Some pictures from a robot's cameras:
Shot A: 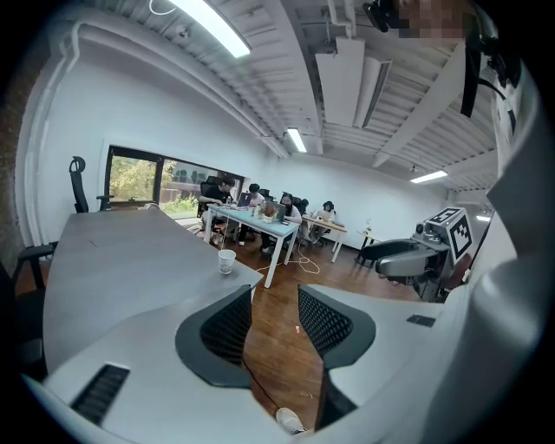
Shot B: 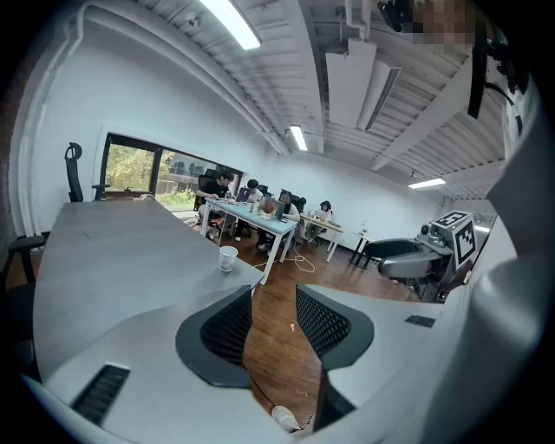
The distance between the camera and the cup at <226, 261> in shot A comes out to 0.51 m.
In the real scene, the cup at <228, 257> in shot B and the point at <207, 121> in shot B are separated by 2.86 m, point to point.
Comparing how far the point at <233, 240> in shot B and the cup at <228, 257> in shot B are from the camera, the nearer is the cup at <228, 257> in shot B.
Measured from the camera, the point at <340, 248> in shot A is 4.01 m away.
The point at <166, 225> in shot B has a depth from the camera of 0.67 m.
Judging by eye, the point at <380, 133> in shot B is 2.15 m from the camera.
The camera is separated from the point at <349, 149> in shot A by 3.80 m.
